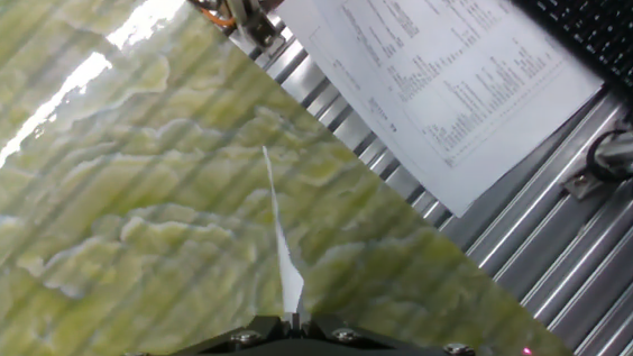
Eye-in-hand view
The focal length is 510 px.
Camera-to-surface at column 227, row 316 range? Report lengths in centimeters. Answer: Its depth is about 53.9 centimeters.
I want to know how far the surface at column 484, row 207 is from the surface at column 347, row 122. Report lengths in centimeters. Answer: 17.6 centimeters
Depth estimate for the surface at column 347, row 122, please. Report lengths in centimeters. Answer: It's roughly 56.2 centimeters from the lens.
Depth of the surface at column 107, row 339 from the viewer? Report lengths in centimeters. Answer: Close to 53.4 centimeters.
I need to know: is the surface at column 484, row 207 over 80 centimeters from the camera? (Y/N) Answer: N
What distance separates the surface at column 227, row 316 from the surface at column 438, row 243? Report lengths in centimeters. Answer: Looks like 24.1 centimeters.
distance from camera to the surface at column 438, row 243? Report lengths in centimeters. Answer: Somewhere near 55.4 centimeters.
